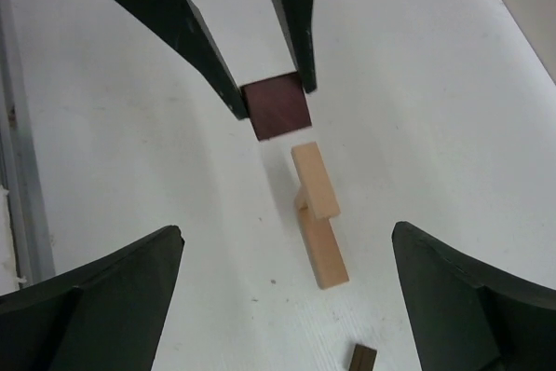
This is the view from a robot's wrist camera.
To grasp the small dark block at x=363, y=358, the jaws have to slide right.
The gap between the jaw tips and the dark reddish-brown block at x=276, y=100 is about 0.072m.
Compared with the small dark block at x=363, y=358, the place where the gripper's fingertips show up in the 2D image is higher.
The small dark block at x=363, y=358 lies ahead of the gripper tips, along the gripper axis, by 0.018m.
